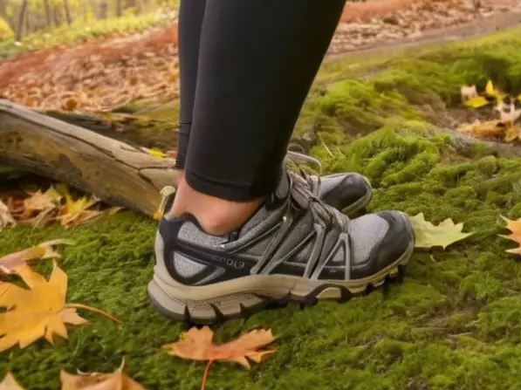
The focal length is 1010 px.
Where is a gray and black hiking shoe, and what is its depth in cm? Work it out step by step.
Location: (276, 256)
Endpoints: (153, 277), (412, 236)
Size in pixels = √((412 - 153)² + (277 - 236)²) = 262 px
True size ≈ 26.8 cm
Depth = focal length · true size / size in pixels = 1010 · 26.8 / 262 = 103.3 cm
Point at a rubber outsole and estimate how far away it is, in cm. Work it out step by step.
Location: (265, 301)
Endpoints: (161, 311), (401, 277)
Size in pixels = √((401 - 161)² + (311 - 277)²) = 242 px
True size ≈ 24.9 cm
Depth = focal length · true size / size in pixels = 1010 · 24.9 / 242 = 103.9 cm
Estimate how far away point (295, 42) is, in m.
0.892
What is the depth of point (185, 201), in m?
0.992
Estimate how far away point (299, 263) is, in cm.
103.4
